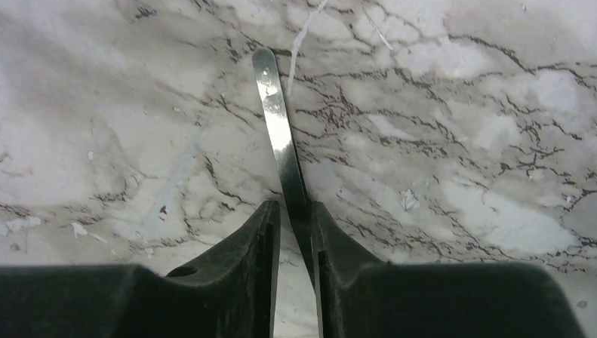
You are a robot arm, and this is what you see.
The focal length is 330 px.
Which sits further from the lens, the point at (409, 330) or the point at (223, 4)? Answer in a sentence. It's the point at (223, 4).
Depth estimate for the point at (496, 99), please. A rough figure will do. Answer in a sentence. The camera is 13 centimeters from the point at (496, 99).
depth check: the point at (216, 230) vs the point at (442, 35), which is farther
Tell me briefly. The point at (216, 230).
If I drew a straight line from the point at (216, 230) to the point at (223, 4), how long would it be? A rough figure will do. Tell me briefly. Somewhere around 10 centimeters.
